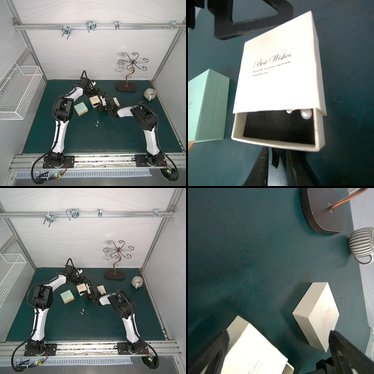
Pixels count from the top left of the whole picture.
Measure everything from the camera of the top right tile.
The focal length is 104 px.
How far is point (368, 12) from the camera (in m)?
0.107
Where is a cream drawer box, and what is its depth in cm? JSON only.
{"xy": [278, 77], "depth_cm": 9.0}
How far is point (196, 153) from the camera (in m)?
0.170
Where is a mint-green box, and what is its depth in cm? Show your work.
Pixel: (199, 106)
Opposite edges: (193, 141), (199, 74)
Apparent size = sqrt((199 - 193)^2 + (141 - 74)^2) = 67 px
Actual size ≈ 9.5 cm
Distance from the camera = focal length * actual size / apparent size = 104 * 9.5 / 67 = 14.7 cm
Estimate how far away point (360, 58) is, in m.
0.097
